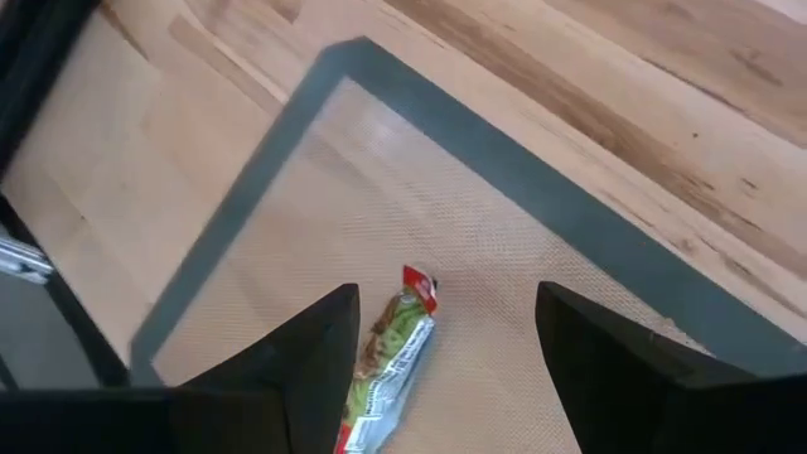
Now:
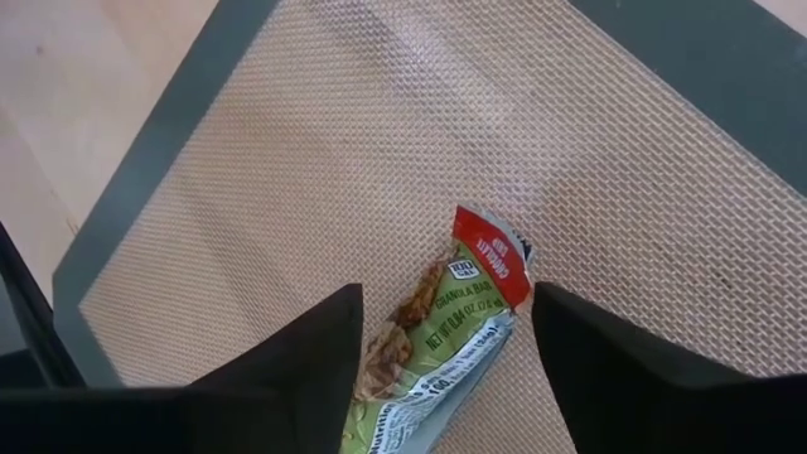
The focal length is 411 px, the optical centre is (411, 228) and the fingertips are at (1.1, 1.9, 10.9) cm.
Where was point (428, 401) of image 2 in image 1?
[396, 378]
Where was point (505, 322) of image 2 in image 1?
[428, 321]
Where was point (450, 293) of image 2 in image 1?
[400, 310]
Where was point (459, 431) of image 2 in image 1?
[418, 401]
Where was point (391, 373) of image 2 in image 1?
[374, 360]
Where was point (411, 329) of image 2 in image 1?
[382, 333]
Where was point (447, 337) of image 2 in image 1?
[400, 334]
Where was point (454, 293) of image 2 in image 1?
[402, 310]
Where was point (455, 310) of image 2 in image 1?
[403, 318]
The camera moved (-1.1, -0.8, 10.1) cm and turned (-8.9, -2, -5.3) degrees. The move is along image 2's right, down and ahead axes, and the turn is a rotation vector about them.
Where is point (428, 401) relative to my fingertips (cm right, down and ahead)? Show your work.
In image 1: (396, 378)
Lens distortion: small
Without the rotation = (396, 378) rotated by (8.9, 2, 5.3) degrees = (400, 308)
Shift in y = 308 − 401 = -93 px
Pixels from centre = 308 − 228 = 80 px
Depth = (focal length × move down − pixels from centre × move ahead) ÷ shift = (411 × (-0.8) − 80 × 10.1) ÷ (-93) = (-328.8 − 808) ÷ (-93) = -1136.8 ÷ (-93) = 12.2 cm
Right of the camera = (x − centre x) × depth ÷ focal length = (428 − 411) × 12.2 ÷ 411 = 0.5 cm
Down from the camera = (y − centre y) × depth ÷ focal length = (401 − 228) × 12.2 ÷ 411 = 5.1 cm
From the fingertips = (right, down, depth) − fingertips = (0.5, 5.1, 12.2) − (1.1, 1.9, 10.9) = (-0.6, 3.2, 1.3) cm
Between the fingers? no
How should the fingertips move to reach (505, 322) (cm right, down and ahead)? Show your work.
In image 1: (428, 321)
Lens distortion: small
Without the rotation = (428, 321) rotated by (8.9, 2, 5.3) degrees = (436, 258)
Shift in x = 436 − 505 = -69 px
Pixels from centre = 436 − 411 = 25 px
Depth = (focal length × move right − pixels from centre × move ahead) ÷ shift = (411 × (-1.1) − 25 × 10.1) ÷ (-69) = (-452.1 − 252.5) ÷ (-69) = -704.6 ÷ (-69) = 10.2 cm
Right of the camera = (x − centre x) × depth ÷ focal length = (505 − 411) × 10.2 ÷ 411 = 2.3 cm
Down from the camera = (y − centre y) × depth ÷ focal length = (322 − 228) × 10.2 ÷ 411 = 2.3 cm
From the fingertips = (right, down, depth) − fingertips = (2.3, 2.3, 10.2) − (1.1, 1.9, 10.9) = (1.2, 0.4, -0.7) cm
Between the fingers? yes
